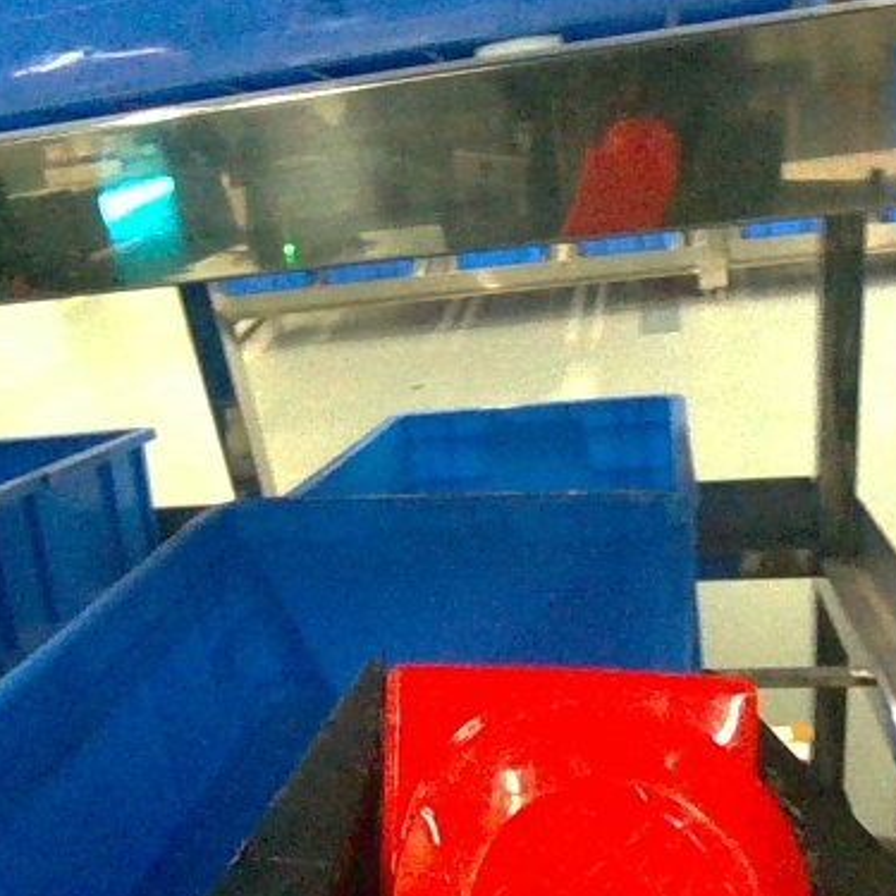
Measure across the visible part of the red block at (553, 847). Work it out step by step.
Actual size ~ 2.9 cm
Opposite edges: (383, 847), (796, 847)
Size in the image = 796 - 383 = 413 px
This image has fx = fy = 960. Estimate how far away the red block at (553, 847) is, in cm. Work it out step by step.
Depth = focal length * actual size / size in the image = 960 * 2.9 / 413 = 6.7 cm
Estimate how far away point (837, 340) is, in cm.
92.5
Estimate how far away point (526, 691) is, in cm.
7.5
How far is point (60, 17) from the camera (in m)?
0.274
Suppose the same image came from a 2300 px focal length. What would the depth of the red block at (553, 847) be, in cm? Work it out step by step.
Depth = focal length * actual size / size in the image = 2300 * 2.9 / 413 = 16.2 cm
